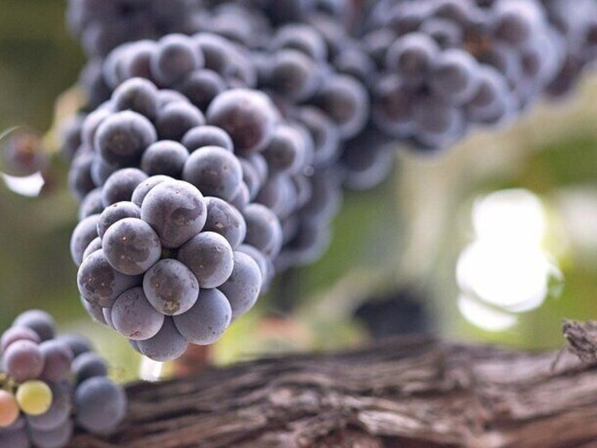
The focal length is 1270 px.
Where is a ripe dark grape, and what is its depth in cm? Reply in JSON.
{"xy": [243, 118], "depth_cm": 30.9}
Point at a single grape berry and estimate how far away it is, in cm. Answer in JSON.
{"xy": [170, 287], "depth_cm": 26.0}
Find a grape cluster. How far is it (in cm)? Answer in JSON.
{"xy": [31, 390], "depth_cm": 31.1}
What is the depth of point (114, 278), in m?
0.266
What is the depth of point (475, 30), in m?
0.368
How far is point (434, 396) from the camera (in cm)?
35.1
